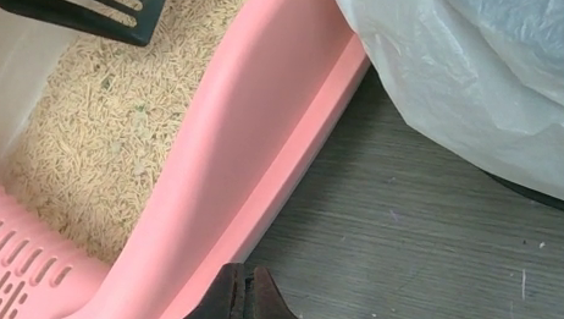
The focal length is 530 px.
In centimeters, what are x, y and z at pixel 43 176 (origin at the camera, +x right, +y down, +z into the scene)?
(-18.7, 1.3, 40.4)

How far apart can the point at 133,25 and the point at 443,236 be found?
0.237 metres

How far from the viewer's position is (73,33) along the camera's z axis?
1.434ft

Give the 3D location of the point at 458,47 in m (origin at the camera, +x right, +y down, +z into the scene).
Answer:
(0.055, -0.035, 0.173)

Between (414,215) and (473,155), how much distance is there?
14.7 centimetres

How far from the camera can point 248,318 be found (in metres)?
0.100

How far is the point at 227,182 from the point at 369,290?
0.125 meters

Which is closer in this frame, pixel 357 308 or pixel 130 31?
pixel 357 308

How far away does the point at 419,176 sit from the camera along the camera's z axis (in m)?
0.339

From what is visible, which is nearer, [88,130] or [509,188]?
[509,188]

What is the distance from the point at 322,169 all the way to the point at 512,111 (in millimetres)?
193

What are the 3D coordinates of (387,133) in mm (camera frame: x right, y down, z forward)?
(69, -16, 354)

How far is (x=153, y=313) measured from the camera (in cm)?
25.2

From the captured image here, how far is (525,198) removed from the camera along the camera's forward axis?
1.041 ft

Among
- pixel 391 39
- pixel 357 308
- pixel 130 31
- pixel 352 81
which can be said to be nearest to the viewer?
pixel 391 39

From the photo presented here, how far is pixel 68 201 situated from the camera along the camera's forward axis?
388 mm

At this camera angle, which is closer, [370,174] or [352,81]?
[352,81]

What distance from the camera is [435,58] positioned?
0.179 metres

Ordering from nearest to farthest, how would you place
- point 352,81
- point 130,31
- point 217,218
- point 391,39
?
point 391,39
point 217,218
point 352,81
point 130,31

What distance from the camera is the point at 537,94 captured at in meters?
0.164

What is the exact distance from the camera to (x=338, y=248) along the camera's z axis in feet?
1.096

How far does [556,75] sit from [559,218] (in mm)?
184

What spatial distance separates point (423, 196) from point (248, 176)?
127 millimetres
